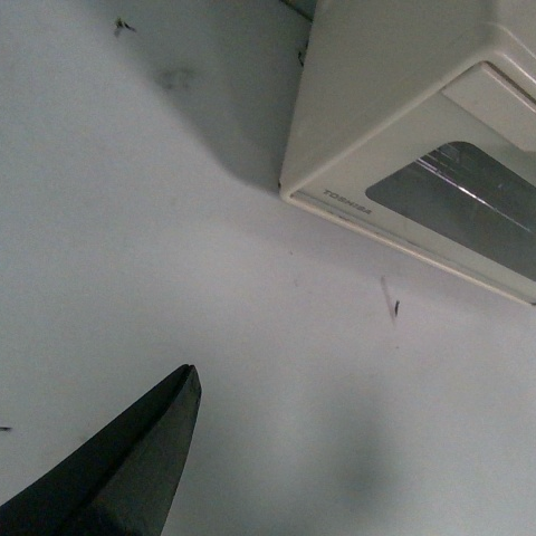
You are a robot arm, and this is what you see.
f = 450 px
Query: Distance from the end of the fingers to the cream-white oven, please.
Result: approximately 6.1 in
